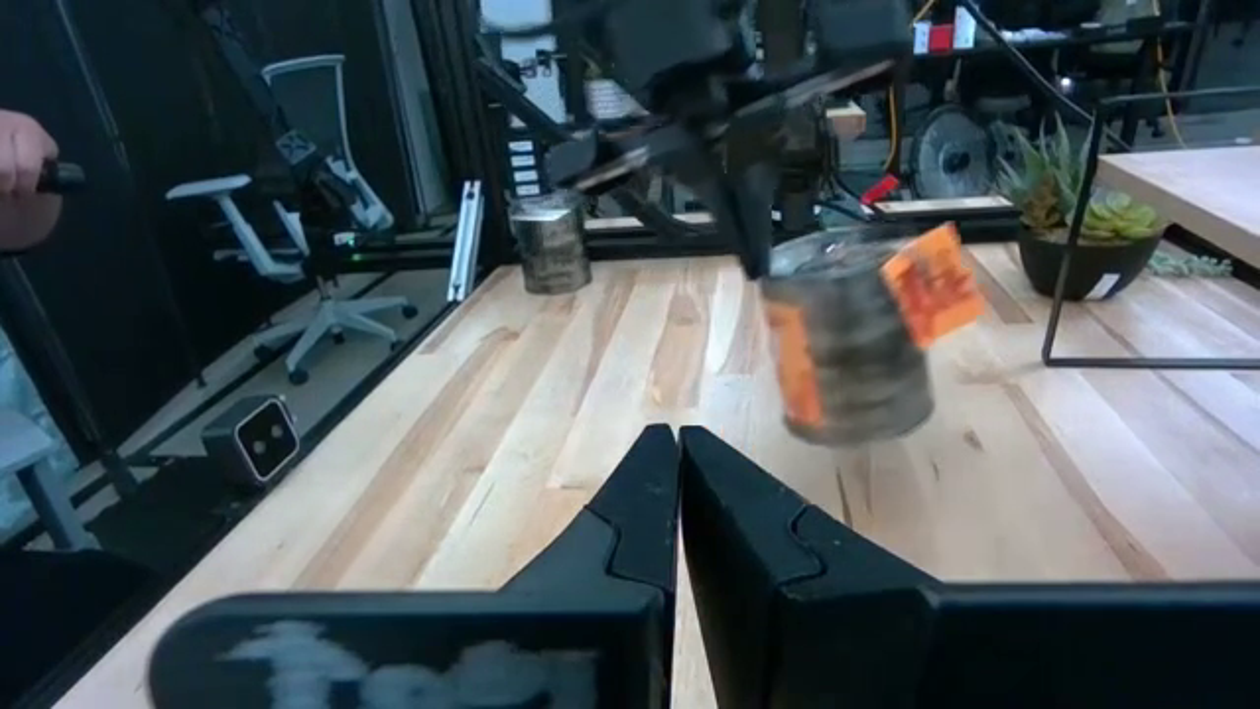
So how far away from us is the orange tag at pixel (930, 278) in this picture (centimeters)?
The camera sees the orange tag at pixel (930, 278) at a depth of 29.1 cm.
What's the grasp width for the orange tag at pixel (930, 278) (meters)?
A gripper closing on the orange tag at pixel (930, 278) needs an opening of about 0.038 m.
